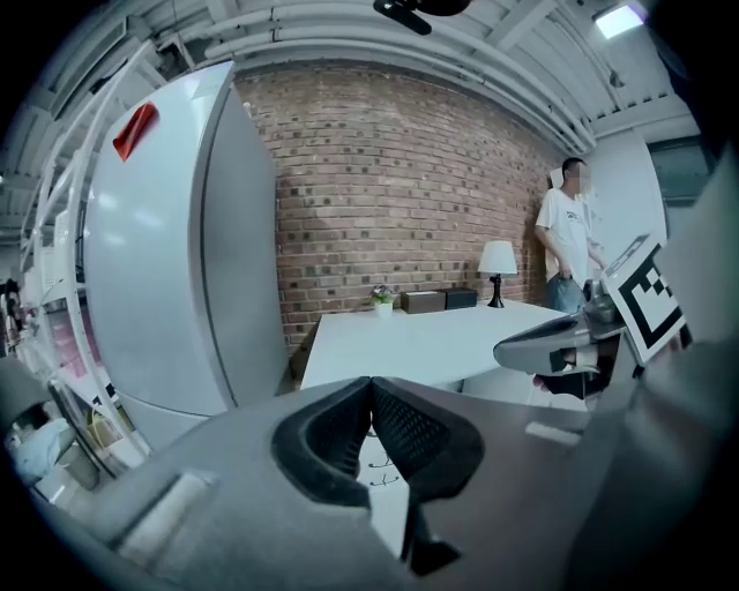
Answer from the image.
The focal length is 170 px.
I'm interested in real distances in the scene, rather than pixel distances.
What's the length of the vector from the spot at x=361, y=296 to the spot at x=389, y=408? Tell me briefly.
About 81.4 cm apart.

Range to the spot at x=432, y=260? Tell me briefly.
The camera is 94.1 cm from the spot at x=432, y=260.

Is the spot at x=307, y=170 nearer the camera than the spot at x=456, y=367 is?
No

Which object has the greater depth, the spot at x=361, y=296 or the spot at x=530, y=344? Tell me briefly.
That would be the spot at x=361, y=296.

